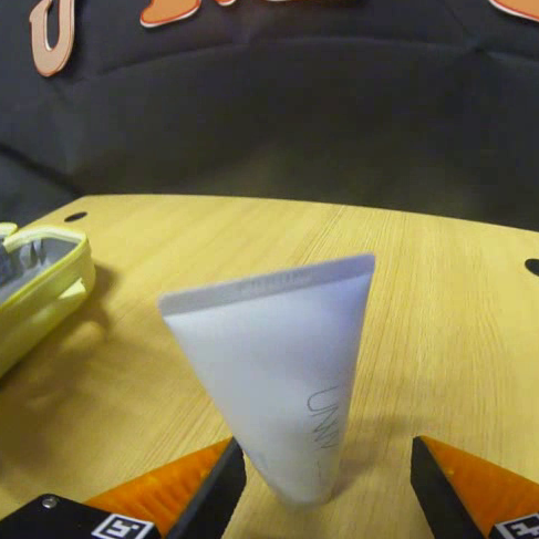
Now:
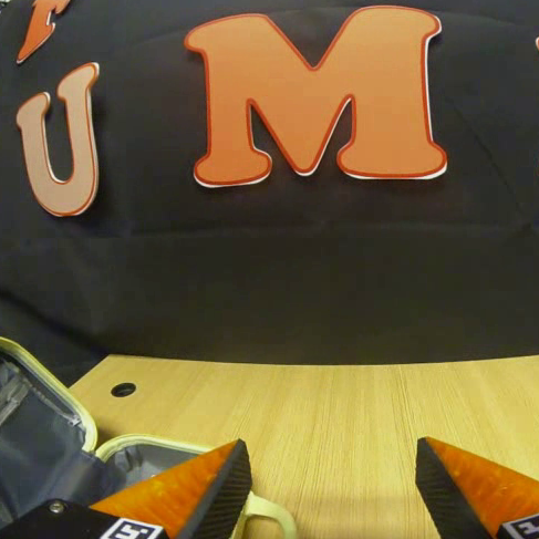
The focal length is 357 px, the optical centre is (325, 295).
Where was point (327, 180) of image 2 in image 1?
[248, 7]
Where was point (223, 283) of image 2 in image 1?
[164, 112]
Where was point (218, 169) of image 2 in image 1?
[158, 12]
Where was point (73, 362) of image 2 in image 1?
[50, 204]
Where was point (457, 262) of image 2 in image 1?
[390, 82]
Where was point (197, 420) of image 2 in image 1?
[116, 237]
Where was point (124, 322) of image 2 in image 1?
[92, 159]
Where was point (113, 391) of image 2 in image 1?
[66, 219]
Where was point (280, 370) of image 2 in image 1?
[216, 202]
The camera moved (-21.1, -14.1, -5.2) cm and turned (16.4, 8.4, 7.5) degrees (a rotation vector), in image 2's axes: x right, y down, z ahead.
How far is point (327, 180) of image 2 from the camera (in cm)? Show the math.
Match in image 1: (248, 7)
Lens distortion: too large to triangulate
Estimated depth: about 45.7 cm
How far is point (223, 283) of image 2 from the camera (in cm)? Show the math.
Match in image 1: (164, 112)
Lens distortion: too large to triangulate
Estimated depth: about 55.8 cm
